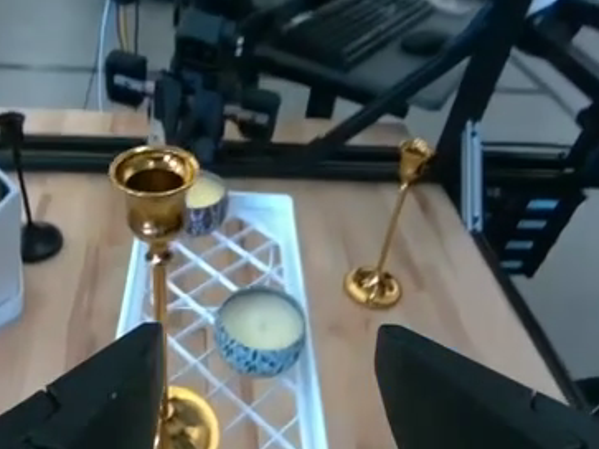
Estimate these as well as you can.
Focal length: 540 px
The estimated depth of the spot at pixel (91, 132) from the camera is 82.6 centimeters.
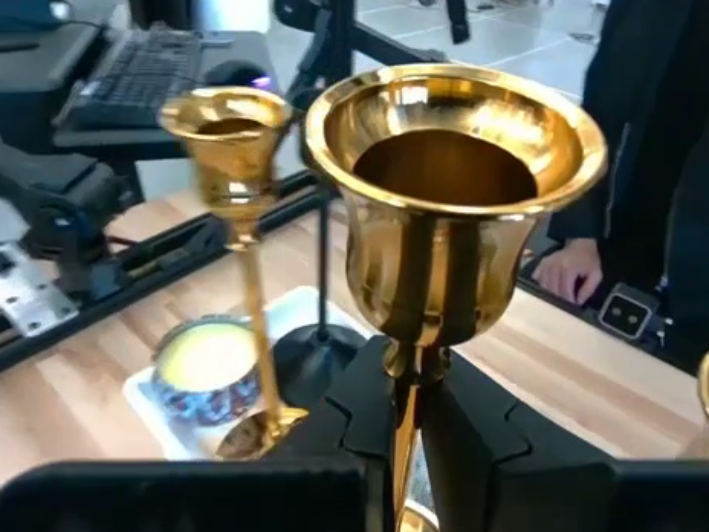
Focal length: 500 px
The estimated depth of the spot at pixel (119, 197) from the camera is 49.5 centimeters.
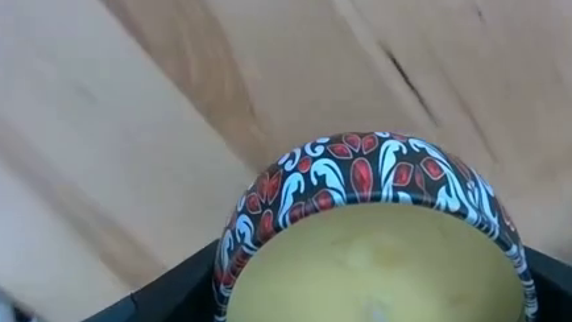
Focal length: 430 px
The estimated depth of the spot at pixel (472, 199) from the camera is 7.2 centimeters.
